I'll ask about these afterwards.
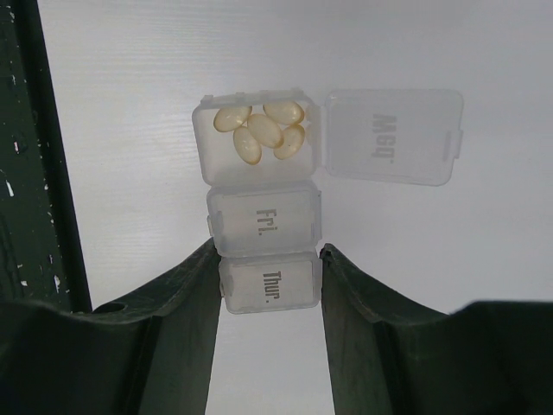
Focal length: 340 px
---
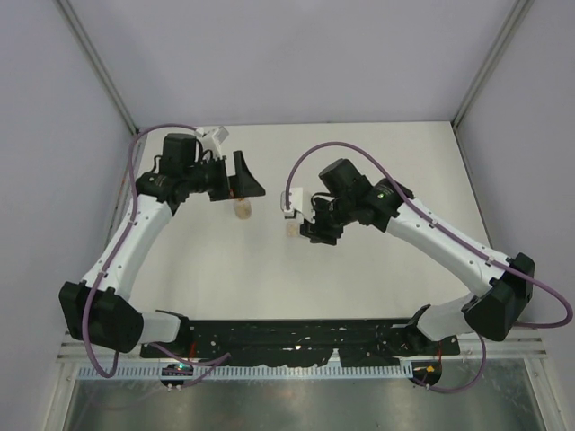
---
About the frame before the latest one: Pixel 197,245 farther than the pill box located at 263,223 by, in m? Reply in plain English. Pixel 197,245 sits 0.206 m further back.
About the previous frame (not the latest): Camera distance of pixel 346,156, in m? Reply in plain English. Roughly 0.324 m from the viewpoint.
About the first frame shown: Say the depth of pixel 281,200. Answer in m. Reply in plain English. Close to 0.115 m.
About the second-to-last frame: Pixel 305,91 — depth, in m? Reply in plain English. About 0.306 m from the camera.
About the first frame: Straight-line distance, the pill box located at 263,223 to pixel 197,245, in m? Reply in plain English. It's about 0.221 m.
